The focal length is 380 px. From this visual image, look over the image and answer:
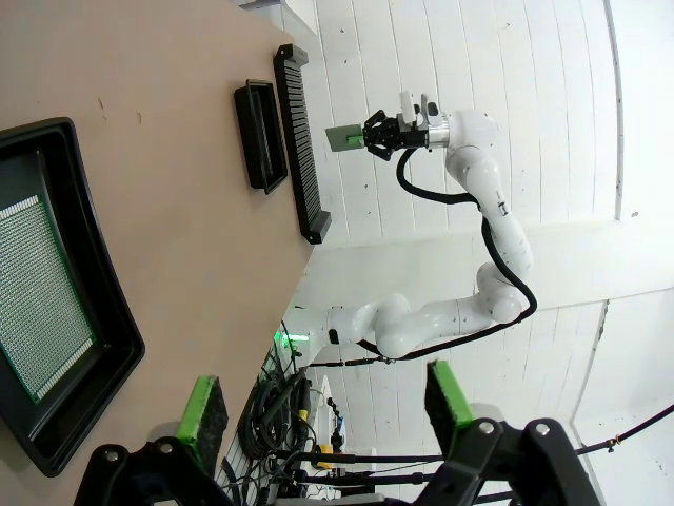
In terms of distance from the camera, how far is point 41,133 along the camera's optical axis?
0.17 meters

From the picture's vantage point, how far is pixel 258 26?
64.7 cm

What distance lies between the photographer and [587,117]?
1693 mm

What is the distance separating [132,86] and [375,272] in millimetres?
1892

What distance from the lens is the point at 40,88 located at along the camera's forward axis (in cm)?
18.9

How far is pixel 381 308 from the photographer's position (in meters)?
1.11

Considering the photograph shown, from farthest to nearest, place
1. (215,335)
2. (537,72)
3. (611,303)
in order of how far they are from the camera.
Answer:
1. (611,303)
2. (537,72)
3. (215,335)

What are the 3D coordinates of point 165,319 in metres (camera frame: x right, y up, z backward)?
(-0.167, -0.061, -0.346)

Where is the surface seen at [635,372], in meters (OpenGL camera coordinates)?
(2.310, -0.884, -2.178)

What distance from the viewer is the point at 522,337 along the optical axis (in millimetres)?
2186

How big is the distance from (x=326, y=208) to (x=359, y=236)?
0.24 meters

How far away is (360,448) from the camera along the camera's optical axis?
273.6 centimetres

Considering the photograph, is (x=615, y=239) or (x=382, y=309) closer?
(x=382, y=309)

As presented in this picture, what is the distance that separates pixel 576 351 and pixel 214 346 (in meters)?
2.54

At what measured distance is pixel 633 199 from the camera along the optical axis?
1.77 m

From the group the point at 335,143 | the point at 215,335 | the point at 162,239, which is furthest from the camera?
the point at 335,143

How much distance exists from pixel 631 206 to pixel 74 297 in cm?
253.7

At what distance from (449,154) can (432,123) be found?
9.7cm

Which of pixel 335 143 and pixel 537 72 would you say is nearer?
pixel 335 143

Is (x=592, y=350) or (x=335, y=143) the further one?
(x=592, y=350)

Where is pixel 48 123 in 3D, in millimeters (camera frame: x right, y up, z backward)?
(-179, 83, -179)

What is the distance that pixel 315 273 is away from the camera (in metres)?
2.18

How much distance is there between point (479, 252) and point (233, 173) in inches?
68.96
